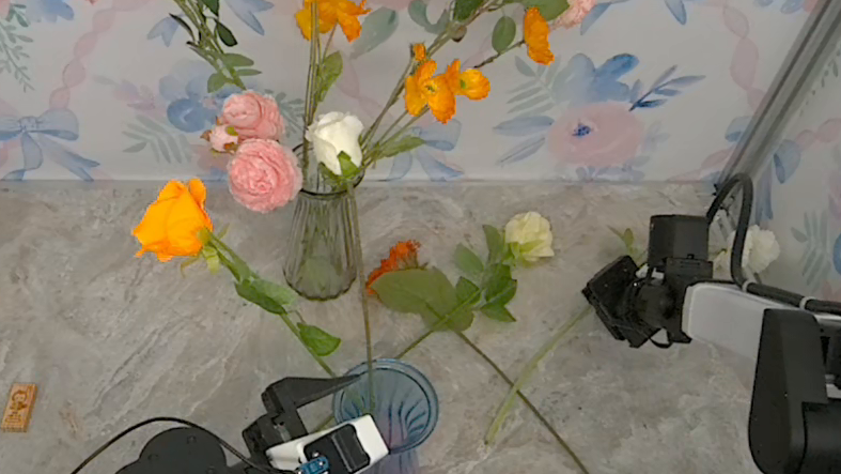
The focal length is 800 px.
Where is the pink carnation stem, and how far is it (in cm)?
(262, 176), 77.6 cm
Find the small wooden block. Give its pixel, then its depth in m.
(21, 408), 0.979 m
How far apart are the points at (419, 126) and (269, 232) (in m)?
0.276
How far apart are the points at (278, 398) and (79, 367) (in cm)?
50.3
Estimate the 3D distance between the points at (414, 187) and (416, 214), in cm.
5.6
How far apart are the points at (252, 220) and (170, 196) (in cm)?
56.4
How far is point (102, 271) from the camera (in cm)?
113.7
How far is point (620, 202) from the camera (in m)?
1.221
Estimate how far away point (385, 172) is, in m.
1.260
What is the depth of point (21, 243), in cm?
116.1
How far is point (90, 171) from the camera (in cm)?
125.7
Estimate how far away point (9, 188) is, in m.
1.248
